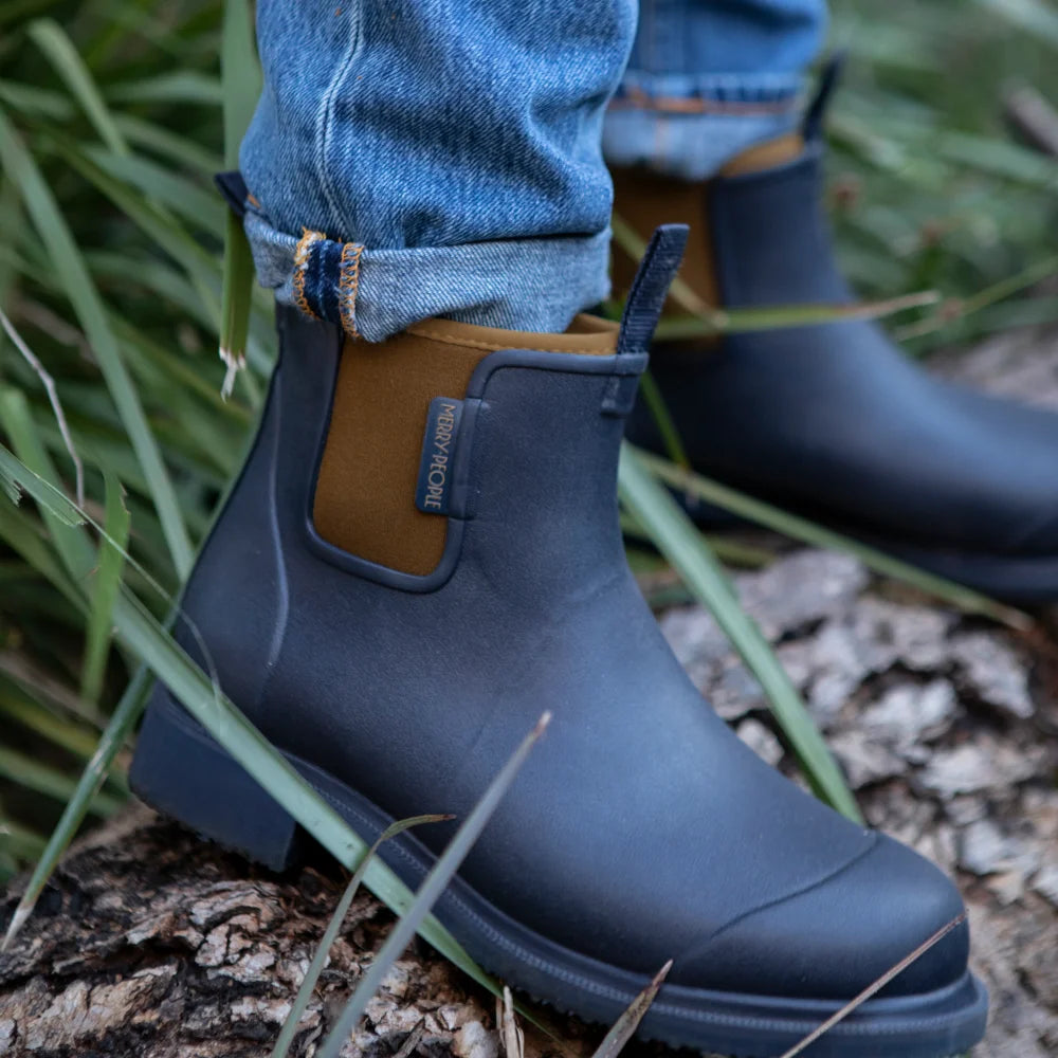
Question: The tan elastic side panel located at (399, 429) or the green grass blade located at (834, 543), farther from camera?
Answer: green grass blade

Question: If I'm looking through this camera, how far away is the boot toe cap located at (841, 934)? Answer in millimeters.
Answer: 522

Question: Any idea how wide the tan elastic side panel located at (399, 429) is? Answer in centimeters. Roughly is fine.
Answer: 6

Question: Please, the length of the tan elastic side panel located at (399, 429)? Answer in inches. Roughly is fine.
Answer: 3

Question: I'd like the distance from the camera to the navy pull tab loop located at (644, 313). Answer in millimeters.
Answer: 534

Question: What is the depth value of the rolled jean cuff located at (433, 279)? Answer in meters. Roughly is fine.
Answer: 0.50

